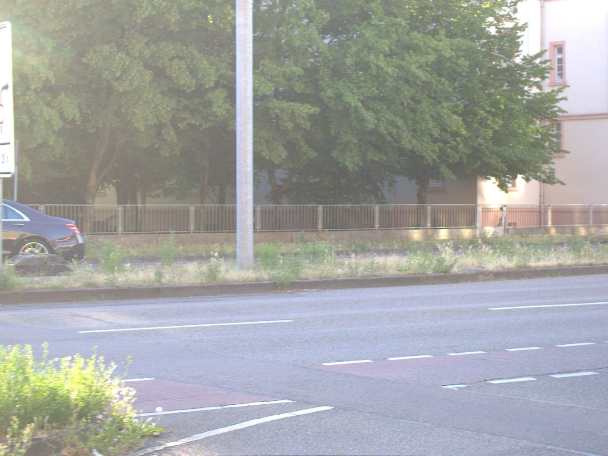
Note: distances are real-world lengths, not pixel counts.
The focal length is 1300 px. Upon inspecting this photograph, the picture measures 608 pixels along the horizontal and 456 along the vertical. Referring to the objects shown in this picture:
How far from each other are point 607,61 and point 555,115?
225 inches

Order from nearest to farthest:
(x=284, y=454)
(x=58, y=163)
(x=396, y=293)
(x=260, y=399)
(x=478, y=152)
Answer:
(x=284, y=454)
(x=260, y=399)
(x=396, y=293)
(x=58, y=163)
(x=478, y=152)

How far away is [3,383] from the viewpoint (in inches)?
311

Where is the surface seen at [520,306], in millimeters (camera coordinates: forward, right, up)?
(17027, 2832, -1027)

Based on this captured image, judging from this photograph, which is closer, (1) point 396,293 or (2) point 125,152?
(1) point 396,293

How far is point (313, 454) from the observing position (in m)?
7.77

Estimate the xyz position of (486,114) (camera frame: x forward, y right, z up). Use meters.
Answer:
(43.29, 6.08, 3.73)

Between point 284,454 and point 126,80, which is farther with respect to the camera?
point 126,80

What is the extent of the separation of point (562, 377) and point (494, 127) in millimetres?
32728

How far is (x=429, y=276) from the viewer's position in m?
20.5

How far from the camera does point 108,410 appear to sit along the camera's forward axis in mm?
8055

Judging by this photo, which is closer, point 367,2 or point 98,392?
point 98,392

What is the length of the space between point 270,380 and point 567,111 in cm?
3905

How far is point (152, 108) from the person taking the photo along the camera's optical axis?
34047 mm

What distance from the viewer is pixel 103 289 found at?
681 inches

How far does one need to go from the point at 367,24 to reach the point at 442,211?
737 centimetres

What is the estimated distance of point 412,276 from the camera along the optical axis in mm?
20289

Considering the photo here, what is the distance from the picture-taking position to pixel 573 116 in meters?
53.3

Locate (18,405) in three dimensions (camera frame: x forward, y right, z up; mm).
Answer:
(7581, -1660, -1024)

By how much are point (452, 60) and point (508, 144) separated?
550 cm

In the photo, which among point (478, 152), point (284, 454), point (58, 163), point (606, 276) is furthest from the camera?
point (478, 152)

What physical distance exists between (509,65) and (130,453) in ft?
128

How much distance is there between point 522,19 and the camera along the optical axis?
4726 centimetres
